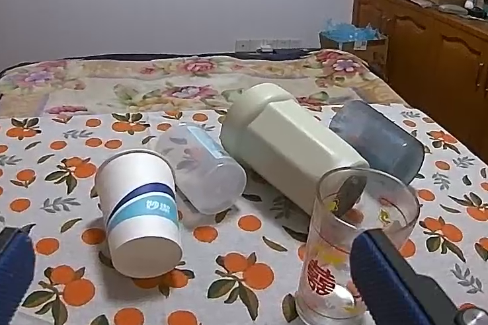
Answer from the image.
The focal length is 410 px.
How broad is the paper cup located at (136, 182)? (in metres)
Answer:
0.055 metres
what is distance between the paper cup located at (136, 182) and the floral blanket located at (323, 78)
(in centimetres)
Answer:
124.2 centimetres
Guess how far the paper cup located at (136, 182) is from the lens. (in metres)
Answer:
0.301 metres
